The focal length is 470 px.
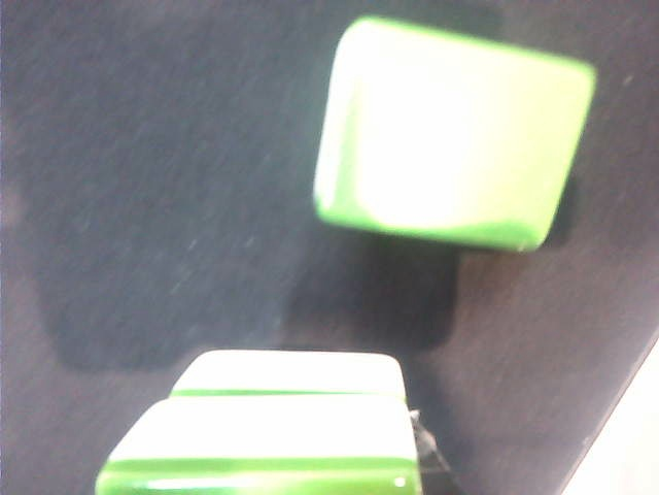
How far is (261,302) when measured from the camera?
0.13 meters

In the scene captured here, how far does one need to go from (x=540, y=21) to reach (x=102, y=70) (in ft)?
0.36

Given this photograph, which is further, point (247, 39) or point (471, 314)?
point (471, 314)

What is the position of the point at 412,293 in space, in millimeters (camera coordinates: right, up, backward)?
(22, -13, -138)

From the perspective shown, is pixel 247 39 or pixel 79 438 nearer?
pixel 247 39

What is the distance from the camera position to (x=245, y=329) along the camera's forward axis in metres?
0.14

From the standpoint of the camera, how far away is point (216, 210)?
12.6 centimetres

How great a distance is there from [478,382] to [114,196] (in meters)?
0.12

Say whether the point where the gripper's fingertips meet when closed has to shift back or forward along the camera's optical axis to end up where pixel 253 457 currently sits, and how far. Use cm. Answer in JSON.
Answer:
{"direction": "back", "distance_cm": 2.8}

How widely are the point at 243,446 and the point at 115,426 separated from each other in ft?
0.31

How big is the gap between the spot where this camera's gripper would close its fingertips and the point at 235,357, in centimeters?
2.0

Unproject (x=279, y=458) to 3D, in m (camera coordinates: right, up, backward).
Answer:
(-0.008, -0.030, -0.067)

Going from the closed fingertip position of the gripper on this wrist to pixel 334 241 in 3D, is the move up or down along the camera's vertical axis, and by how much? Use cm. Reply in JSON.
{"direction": "up", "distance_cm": 4.0}

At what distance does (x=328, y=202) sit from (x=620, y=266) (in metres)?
0.10

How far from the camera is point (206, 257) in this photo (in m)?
0.13

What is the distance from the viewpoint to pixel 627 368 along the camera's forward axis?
0.502 feet

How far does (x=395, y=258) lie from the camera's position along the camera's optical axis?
134 millimetres

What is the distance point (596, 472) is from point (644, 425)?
0.02 meters

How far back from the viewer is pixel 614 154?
13.1cm

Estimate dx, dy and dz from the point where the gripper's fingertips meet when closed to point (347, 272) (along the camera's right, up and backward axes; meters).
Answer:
(0.012, 0.031, -0.039)

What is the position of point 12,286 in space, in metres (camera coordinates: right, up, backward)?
(-0.088, -0.010, -0.126)

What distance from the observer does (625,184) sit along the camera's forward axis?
134mm

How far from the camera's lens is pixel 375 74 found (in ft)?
0.26

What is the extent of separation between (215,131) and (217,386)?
6.6 cm
